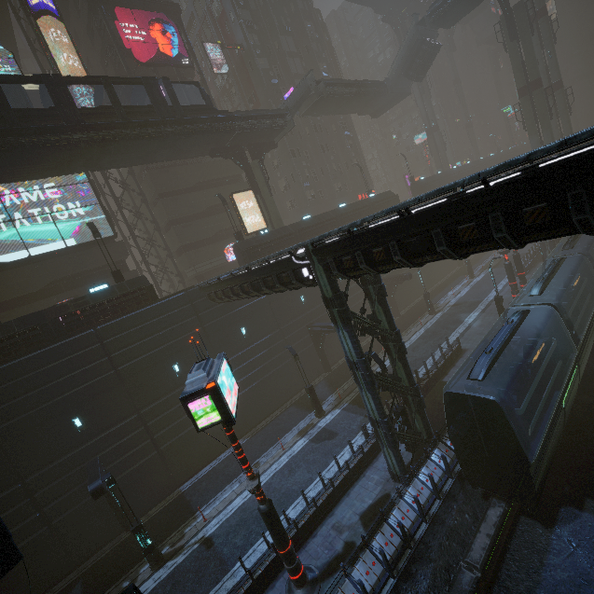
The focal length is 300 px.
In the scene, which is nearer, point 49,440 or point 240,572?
point 240,572

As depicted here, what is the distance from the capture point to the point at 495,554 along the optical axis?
10.9 metres

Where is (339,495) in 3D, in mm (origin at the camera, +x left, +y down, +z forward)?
(-2077, 9635, 14507)

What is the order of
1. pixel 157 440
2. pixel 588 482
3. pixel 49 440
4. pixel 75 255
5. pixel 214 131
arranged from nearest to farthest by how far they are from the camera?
1. pixel 588 482
2. pixel 49 440
3. pixel 157 440
4. pixel 214 131
5. pixel 75 255

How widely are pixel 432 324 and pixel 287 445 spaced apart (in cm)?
1818

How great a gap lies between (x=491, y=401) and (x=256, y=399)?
1762 cm

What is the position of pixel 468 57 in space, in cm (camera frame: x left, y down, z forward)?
(-4533, -6338, 7884)

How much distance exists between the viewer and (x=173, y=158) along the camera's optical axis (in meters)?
26.6

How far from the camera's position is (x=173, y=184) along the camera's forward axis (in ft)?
106

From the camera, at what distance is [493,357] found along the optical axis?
39.4ft

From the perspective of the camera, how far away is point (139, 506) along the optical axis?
61.7ft

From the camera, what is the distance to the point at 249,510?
16.0 meters

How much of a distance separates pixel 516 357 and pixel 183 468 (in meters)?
21.4

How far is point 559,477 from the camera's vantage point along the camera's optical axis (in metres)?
12.8

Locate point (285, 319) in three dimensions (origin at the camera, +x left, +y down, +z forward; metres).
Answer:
(1.00, 1.98, 26.49)

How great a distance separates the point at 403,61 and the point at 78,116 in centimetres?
3726

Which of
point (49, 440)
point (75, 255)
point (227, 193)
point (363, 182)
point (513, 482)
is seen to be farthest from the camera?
point (363, 182)

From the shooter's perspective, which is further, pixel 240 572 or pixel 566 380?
pixel 566 380

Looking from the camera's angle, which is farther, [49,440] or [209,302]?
[209,302]

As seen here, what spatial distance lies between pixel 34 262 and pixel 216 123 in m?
19.8

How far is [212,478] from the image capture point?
19.7m

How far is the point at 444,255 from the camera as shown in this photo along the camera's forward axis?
798 cm

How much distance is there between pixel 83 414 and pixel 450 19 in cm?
5166
